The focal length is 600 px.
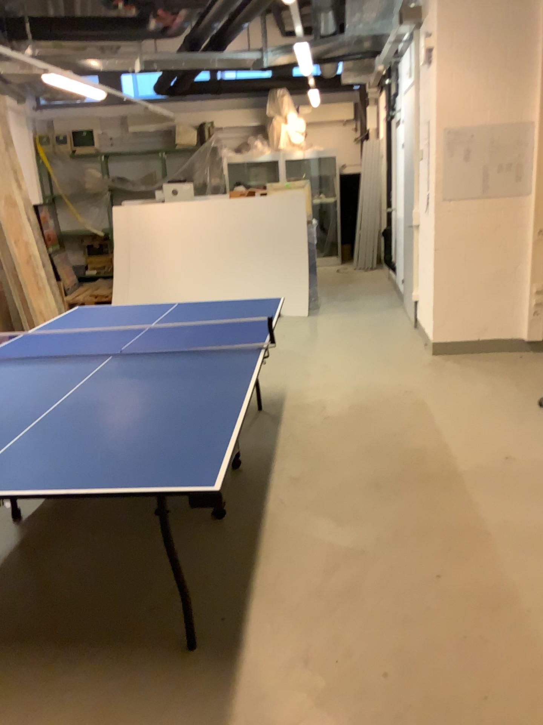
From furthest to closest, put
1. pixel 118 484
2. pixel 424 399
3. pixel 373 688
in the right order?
pixel 424 399 > pixel 373 688 > pixel 118 484

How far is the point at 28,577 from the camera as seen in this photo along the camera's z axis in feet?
8.20

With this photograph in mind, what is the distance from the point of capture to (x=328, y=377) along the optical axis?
468 centimetres

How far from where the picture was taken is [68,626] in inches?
87.0

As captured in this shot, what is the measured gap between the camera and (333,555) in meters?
2.51

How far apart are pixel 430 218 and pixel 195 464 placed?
377cm

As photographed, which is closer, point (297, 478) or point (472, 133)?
point (297, 478)

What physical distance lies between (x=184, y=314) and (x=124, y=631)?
5.20 feet

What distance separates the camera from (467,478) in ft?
9.98

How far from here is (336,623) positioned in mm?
2125

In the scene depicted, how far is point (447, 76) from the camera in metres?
4.57

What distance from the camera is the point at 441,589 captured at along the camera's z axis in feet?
7.43

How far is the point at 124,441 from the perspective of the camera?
191cm

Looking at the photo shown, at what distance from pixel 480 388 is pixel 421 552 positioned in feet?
6.71

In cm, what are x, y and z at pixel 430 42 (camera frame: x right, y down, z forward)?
(124, -243, 466)

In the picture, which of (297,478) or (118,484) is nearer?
(118,484)

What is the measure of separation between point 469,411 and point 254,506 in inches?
67.4

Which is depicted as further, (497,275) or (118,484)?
(497,275)

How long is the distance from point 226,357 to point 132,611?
112 cm

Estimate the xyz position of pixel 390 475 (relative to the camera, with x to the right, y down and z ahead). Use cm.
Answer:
(63, 64, 313)

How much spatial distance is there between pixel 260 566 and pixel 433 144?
3686mm

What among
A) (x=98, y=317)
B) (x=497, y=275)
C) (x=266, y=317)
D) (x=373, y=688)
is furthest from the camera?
(x=497, y=275)

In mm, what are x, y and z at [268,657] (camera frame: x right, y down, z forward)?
(-5, 1010, 1998)
